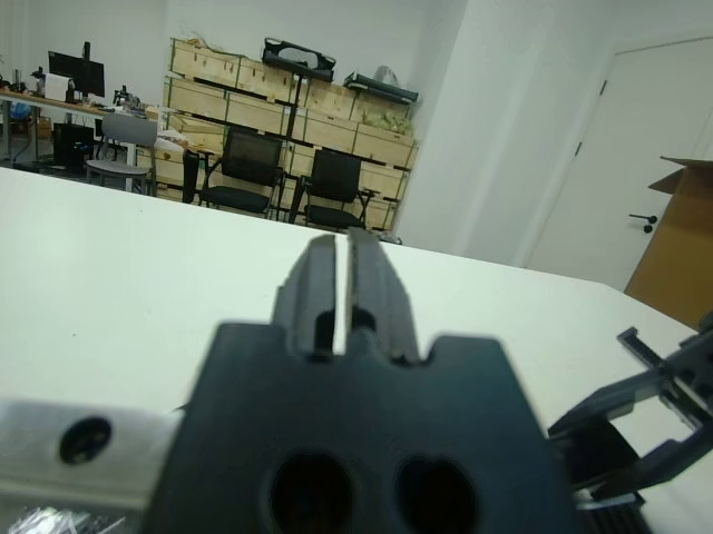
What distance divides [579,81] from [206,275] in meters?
2.987

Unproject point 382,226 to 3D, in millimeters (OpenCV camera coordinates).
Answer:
(425, -395, 3061)

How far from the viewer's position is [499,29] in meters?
2.231

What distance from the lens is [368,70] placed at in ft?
9.485

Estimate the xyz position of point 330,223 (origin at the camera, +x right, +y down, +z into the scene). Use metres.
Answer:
(-0.050, -0.341, 2.450)

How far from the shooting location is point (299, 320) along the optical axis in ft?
0.237

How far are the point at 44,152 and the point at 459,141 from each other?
141.73 inches

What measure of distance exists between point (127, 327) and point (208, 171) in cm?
252.3

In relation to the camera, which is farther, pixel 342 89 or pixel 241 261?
pixel 342 89

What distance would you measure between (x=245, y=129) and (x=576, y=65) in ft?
7.994

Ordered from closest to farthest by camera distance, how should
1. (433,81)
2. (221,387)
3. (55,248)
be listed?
(221,387) → (55,248) → (433,81)

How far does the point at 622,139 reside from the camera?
6.695 ft

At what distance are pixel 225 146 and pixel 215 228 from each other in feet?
7.397

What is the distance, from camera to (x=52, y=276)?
304mm

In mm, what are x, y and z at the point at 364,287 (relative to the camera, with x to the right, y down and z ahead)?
(7, 5, 79)

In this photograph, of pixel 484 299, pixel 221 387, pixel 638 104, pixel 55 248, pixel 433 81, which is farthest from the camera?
pixel 433 81

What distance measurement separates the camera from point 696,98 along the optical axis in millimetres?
1616

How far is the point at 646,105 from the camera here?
1.898 metres

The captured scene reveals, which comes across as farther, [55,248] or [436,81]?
[436,81]

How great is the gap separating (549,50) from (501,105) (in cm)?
44.3

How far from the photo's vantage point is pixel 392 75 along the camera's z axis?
280.7 centimetres

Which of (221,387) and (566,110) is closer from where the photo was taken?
(221,387)

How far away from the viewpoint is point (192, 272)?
384 mm
